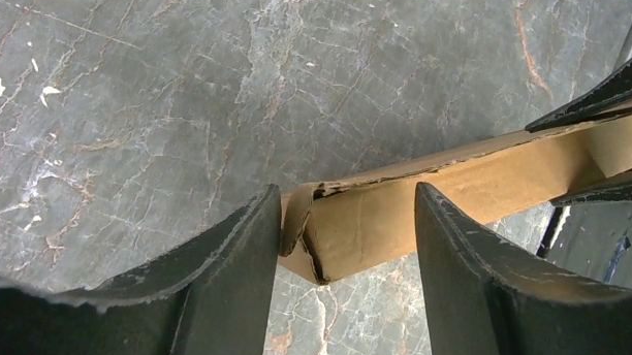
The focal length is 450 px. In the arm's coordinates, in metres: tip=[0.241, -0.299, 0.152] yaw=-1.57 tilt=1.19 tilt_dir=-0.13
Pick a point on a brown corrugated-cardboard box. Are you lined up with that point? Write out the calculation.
Brown corrugated-cardboard box: pixel (349, 215)
Going straight down, the gripper lands at: (341, 194)
Offset right in the image ≈ 0.004 m
Offset up in the image ≈ -0.007 m
Image right, in the arm's axes = (cos(yaw), sin(yaw)) = (cos(-1.57), sin(-1.57)) = (0.001, -1.000)
Image up, in the arm's axes = (-sin(yaw), cos(yaw)) = (1.000, 0.001)
Move = offset right * image right + offset up * image up = 0.004 * (0.001, -1.000) + (-0.007) * (1.000, 0.001) = (-0.007, -0.004) m
Target = tip + move = (0.241, -0.299) + (-0.007, -0.004) = (0.234, -0.303) m
Length of the move = sqrt((-0.007)^2 + (-0.004)^2) = 0.008 m
Lined up (within 0.02 m)? 0.008 < 0.02, so yes
